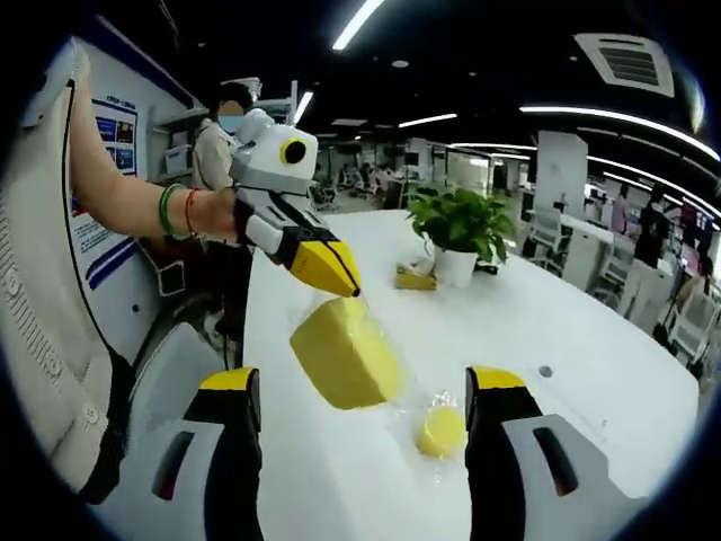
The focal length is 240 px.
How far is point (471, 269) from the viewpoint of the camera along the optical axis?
73.3 cm

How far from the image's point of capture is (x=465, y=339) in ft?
1.667

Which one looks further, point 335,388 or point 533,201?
point 533,201

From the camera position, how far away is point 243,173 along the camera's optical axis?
18.1 cm

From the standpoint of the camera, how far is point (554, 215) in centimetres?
233.3

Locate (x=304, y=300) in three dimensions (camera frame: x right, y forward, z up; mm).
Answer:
(-166, 674, -99)

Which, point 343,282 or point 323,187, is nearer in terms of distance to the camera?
point 343,282

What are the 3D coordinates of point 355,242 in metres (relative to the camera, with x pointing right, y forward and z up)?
(-0.032, 1.158, 0.114)

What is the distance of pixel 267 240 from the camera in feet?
0.547

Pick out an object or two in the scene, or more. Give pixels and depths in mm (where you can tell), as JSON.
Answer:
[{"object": "long white table", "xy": [586, 428]}, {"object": "small round yellow block", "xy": [442, 429], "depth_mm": 272}, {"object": "large pale yellow silicone block", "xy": [344, 355], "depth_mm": 167}, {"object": "potted plant", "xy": [460, 224], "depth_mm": 613}]

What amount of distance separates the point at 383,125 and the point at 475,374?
6677 mm

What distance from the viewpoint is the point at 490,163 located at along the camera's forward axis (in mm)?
4749

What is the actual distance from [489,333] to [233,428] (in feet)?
1.975

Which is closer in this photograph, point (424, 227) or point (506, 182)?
point (424, 227)

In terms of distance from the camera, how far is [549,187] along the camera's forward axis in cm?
361.0

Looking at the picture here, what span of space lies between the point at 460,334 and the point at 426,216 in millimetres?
372

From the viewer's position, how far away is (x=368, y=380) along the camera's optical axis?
0.514ft

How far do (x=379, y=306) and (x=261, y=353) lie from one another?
33.5cm
